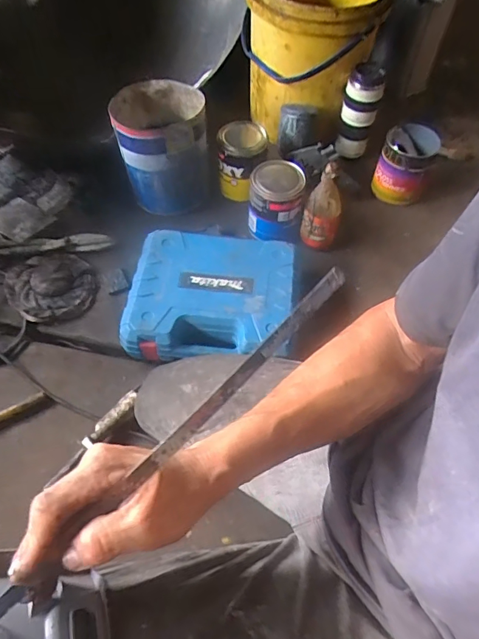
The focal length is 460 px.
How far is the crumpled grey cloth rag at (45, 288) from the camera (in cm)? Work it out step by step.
Opposite edges: (3, 285), (100, 285)
Physical span ≈ 17.6 cm
Apparent span = 100 - 3 = 97 px
Distance from the camera = focal length * physical span / apparent span = 460 * 17.6 / 97 = 83.5 cm
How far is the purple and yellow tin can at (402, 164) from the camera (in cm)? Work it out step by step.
Opposite edges: (419, 123), (391, 204)
Physical span ≈ 17.7 cm
Apparent span = sqrt((419 - 391)^2 + (204 - 123)^2) = 86 px
Distance from the camera = focal length * physical span / apparent span = 460 * 17.7 / 86 = 94.7 cm
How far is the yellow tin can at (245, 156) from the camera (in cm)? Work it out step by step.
Opposite edges: (242, 120), (242, 202)
Physical span ≈ 17.0 cm
Apparent span = 202 - 120 = 82 px
Distance from the camera = focal length * physical span / apparent span = 460 * 17.0 / 82 = 95.4 cm
